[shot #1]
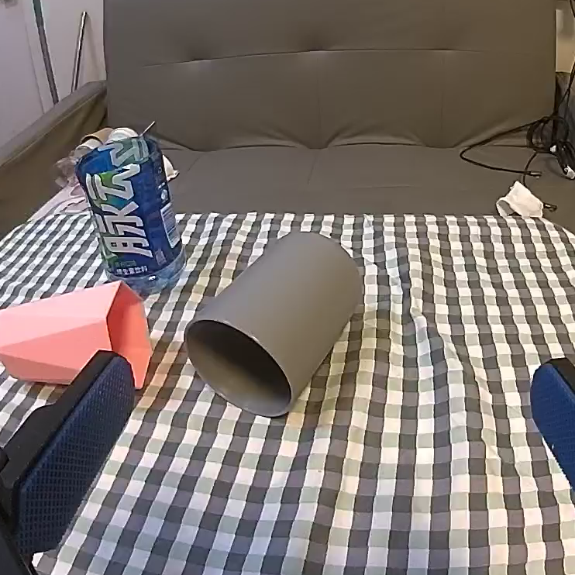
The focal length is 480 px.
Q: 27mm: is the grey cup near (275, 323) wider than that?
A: yes
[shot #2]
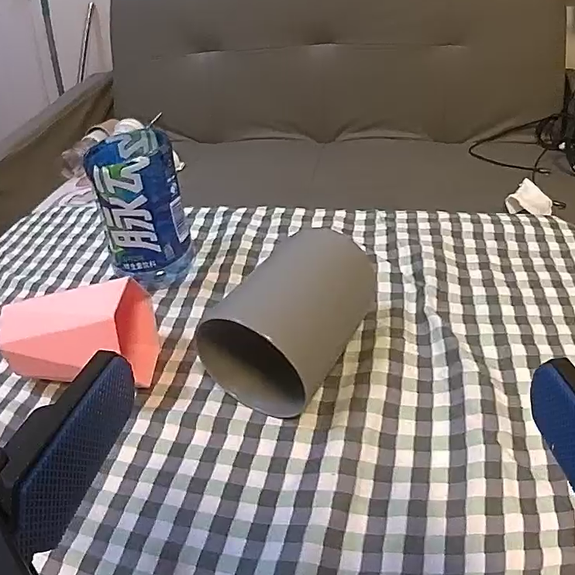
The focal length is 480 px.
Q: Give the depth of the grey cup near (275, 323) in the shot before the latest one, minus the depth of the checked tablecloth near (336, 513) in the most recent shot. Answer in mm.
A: 42
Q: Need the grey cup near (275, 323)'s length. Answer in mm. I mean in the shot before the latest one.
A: 116
